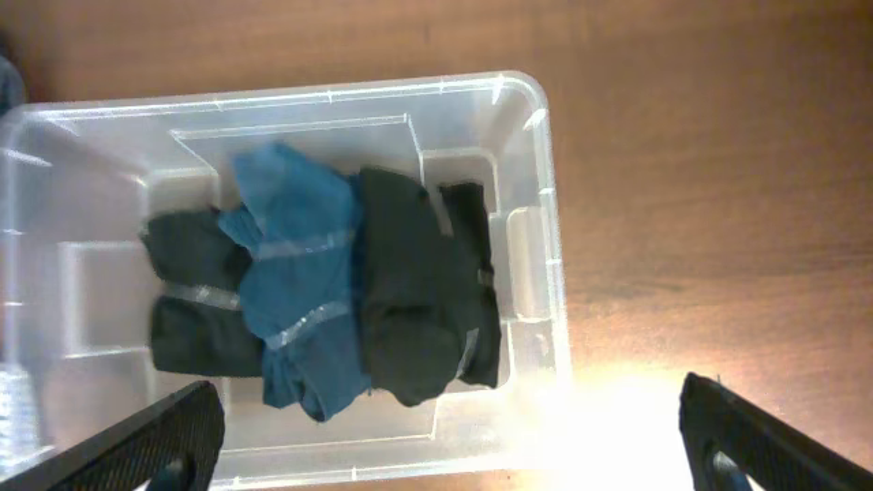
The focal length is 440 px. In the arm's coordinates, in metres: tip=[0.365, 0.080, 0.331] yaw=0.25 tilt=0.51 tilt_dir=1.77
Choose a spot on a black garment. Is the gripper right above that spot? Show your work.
Black garment: pixel (428, 311)
Where the gripper would land: (426, 315)
Gap right in the picture ≈ 0.003 m
Gap up in the picture ≈ 0.002 m
Picture right, in the arm's axes = (cos(yaw), sin(yaw)) = (cos(0.25), sin(0.25)) = (0.969, 0.247)
Picture up, in the arm's axes = (-sin(yaw), cos(yaw)) = (-0.247, 0.969)
Move = gap right × picture right + gap up × picture up = 0.003 × (0.969, 0.247) + 0.002 × (-0.247, 0.969) = (0.002, 0.003) m
Goal = tip + move = (0.365, 0.080) + (0.002, 0.003) = (0.367, 0.083) m
Distance to move = √(0.002² + 0.003²) = 0.004 m
Lined up (within 0.02 m)? 0.004 < 0.02, so yes
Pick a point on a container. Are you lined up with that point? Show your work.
Container: pixel (111, 161)
Where the gripper would land: (426, 315)
Gap right in the picture ≈ -0.279 m
Gap up in the picture ≈ 0.130 m
Picture right, in the arm's axes = (cos(yaw), sin(yaw)) = (cos(0.25), sin(0.25)) = (0.969, 0.247)
Picture up, in the arm's axes = (-sin(yaw), cos(yaw)) = (-0.247, 0.969)
Move = gap right × picture right + gap up × picture up = -0.279 × (0.969, 0.247) + 0.130 × (-0.247, 0.969) = (-0.302, 0.057) m
Goal = tip + move = (0.365, 0.080) + (-0.302, 0.057) = (0.063, 0.137) m
Distance to move = √((-0.302)² + 0.057²) = 0.307 m
Lined up (within 0.02 m)? 0.307 ≥ 0.02, so no
